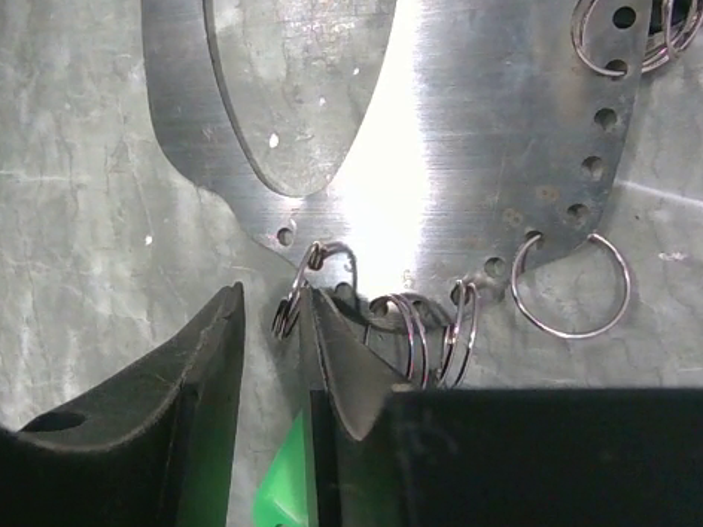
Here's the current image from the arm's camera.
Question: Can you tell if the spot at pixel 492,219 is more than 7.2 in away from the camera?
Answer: no

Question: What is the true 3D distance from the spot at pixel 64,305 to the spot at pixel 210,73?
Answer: 3.1 in

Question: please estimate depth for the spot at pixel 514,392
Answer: 1.4 in

